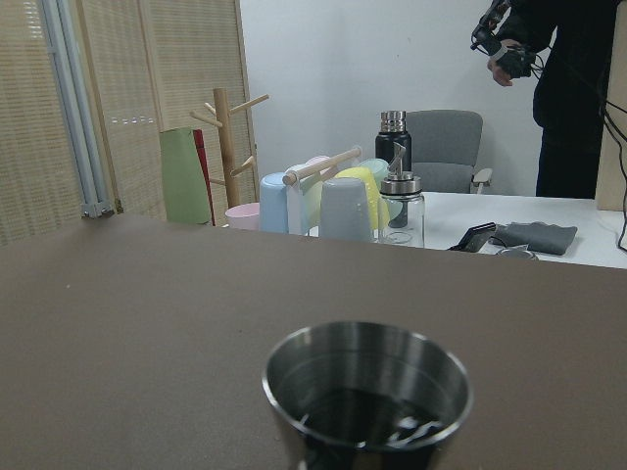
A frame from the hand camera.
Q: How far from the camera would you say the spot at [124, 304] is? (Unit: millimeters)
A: approximately 422 mm
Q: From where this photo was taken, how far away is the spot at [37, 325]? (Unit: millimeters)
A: approximately 394 mm
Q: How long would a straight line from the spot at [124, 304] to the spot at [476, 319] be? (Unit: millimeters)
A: approximately 309 mm
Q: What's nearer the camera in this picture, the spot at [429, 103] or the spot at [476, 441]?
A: the spot at [476, 441]
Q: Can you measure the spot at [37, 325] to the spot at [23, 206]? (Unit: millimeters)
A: approximately 903 mm
